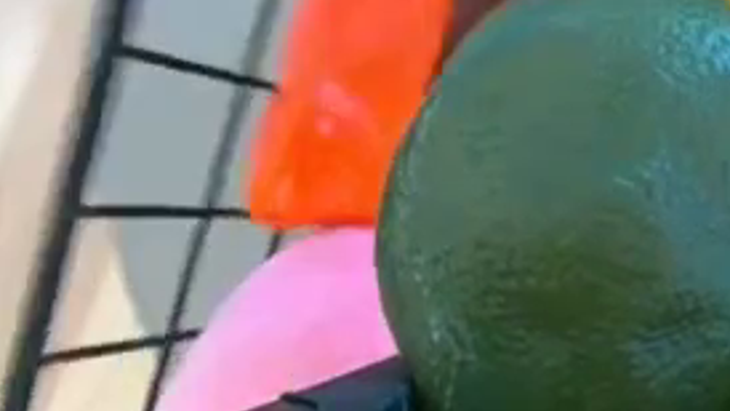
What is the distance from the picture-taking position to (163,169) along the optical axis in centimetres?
29.1

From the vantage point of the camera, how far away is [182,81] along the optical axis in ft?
0.95

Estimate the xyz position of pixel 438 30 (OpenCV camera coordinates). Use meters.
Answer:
(0.016, -0.036, 0.179)

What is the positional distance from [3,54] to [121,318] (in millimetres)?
95

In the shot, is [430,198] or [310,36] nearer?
[430,198]

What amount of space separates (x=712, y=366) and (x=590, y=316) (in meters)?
0.01

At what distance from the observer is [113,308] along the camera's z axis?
11.70 inches

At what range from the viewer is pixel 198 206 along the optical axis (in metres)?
0.28

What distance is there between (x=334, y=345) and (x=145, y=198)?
149 millimetres

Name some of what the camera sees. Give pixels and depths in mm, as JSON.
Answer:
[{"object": "chilli", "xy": [363, 17], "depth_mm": 176}, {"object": "dark green fruit", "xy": [616, 257], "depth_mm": 83}, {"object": "peach", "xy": [281, 334], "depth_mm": 162}]

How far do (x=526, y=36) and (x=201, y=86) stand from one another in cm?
21.0

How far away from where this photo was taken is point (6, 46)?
30.9 centimetres

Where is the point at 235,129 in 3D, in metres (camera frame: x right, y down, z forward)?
(-0.038, -0.023, 0.280)

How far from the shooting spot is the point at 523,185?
86 mm

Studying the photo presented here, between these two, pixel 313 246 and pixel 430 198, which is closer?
pixel 430 198

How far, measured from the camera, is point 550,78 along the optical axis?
87 millimetres

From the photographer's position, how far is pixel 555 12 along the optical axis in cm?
9.0

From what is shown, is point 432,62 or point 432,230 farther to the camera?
point 432,62
